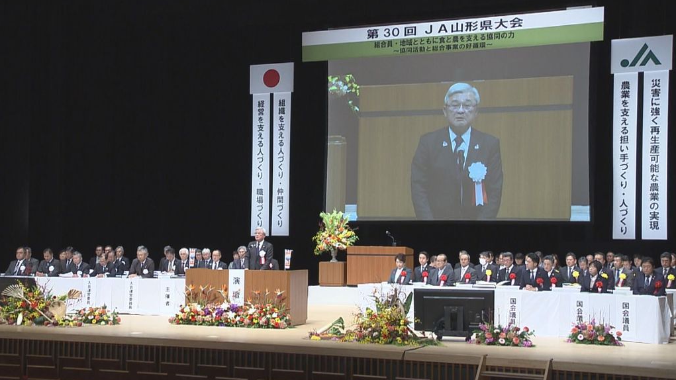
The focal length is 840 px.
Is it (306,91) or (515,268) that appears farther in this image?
(306,91)

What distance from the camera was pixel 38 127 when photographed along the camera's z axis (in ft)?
49.4

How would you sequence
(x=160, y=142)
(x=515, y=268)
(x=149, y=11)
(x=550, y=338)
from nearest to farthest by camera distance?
(x=550, y=338)
(x=515, y=268)
(x=149, y=11)
(x=160, y=142)

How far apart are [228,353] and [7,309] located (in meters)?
3.43

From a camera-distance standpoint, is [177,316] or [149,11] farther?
[149,11]

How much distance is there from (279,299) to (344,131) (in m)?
5.87

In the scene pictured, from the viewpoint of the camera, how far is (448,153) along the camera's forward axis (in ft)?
46.7

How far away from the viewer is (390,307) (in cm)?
851

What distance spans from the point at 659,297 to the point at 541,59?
614cm

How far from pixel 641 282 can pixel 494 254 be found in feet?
16.5

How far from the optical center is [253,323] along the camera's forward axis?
992 centimetres

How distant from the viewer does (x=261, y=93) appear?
15.7m

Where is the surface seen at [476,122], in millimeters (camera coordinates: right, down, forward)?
(2343, -1138, 14237)

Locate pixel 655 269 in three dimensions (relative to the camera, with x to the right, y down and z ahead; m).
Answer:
(3.96, 1.00, 10.51)

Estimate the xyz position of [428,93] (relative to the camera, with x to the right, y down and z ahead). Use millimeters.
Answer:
(1576, -1675, 14601)

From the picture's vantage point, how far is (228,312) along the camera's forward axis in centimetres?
1011

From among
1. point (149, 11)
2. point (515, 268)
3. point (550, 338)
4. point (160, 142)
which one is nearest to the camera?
point (550, 338)

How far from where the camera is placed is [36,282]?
1086 centimetres

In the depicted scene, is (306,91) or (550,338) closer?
(550,338)

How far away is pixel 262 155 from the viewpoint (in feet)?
51.2

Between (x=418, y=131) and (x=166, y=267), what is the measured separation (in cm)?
493

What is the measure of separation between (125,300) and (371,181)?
5.14 m

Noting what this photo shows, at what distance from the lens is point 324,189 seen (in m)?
15.8
